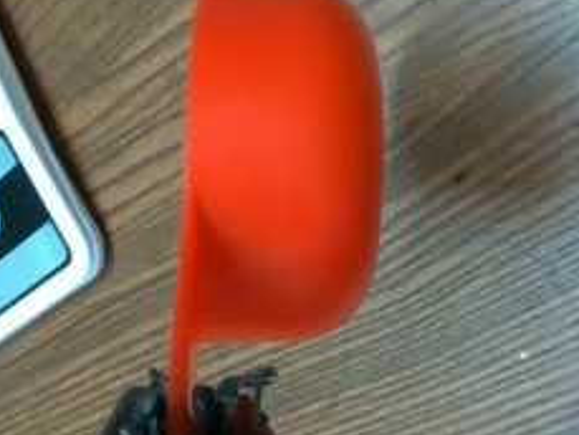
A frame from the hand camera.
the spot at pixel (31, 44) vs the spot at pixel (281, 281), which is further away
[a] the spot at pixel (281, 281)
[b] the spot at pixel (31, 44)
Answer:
b
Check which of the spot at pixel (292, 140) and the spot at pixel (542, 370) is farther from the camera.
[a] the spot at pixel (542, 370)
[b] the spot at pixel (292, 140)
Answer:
a
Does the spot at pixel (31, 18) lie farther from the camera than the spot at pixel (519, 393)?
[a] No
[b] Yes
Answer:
b
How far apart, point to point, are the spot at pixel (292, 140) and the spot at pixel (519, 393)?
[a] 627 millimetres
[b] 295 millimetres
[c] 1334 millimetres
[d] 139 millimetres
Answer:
d
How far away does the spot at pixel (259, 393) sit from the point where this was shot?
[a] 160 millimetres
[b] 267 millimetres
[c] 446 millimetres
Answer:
b
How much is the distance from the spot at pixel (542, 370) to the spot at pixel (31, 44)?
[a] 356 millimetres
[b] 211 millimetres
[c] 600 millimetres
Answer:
b
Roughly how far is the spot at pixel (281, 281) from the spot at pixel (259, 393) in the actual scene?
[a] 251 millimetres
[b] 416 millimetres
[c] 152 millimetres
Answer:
c
